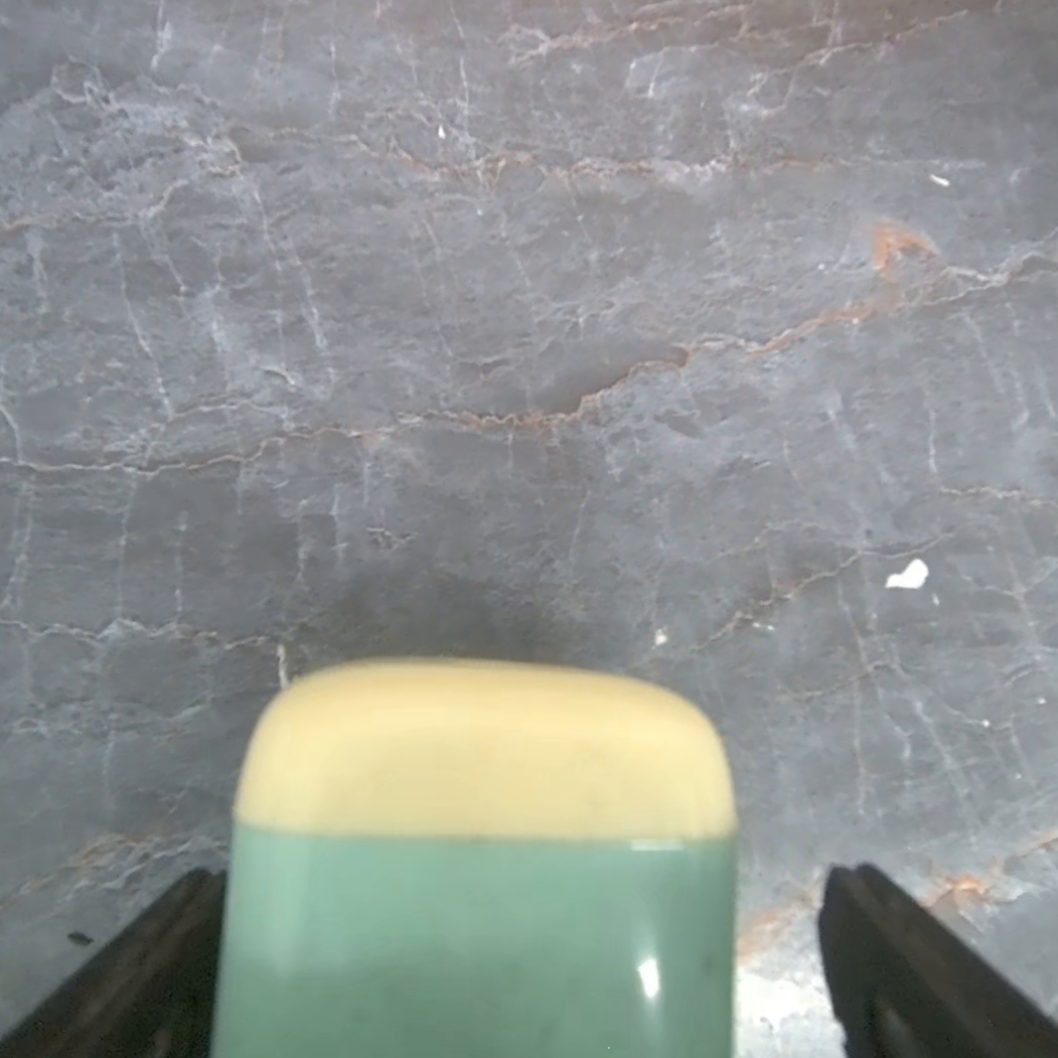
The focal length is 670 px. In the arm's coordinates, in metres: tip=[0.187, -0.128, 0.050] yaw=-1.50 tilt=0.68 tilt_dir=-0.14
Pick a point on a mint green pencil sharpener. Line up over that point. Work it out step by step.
Mint green pencil sharpener: pixel (472, 948)
Going straight down, the gripper lands at: (527, 895)
Offset right in the picture ≈ -0.011 m
Offset up in the picture ≈ 0.006 m (measured in the arm's xy plane; from this camera angle, the point appears below the landing spot)
Picture right, in the arm's axes = (cos(yaw), sin(yaw)) = (cos(-1.50), sin(-1.50)) = (0.071, -0.997)
Picture up, in the arm's axes = (-sin(yaw), cos(yaw)) = (0.997, 0.071)
Move = offset right * picture right + offset up * picture up = -0.011 * (0.071, -0.997) + 0.006 * (0.997, 0.071) = (0.005, 0.011) m
Target = tip + move = (0.187, -0.128) + (0.005, 0.011) = (0.192, -0.117) m
Length of the move = sqrt(0.005^2 + 0.011^2) = 0.012 m
Lined up before moving (within 0.02 m)? 0.012 < 0.02, so yes
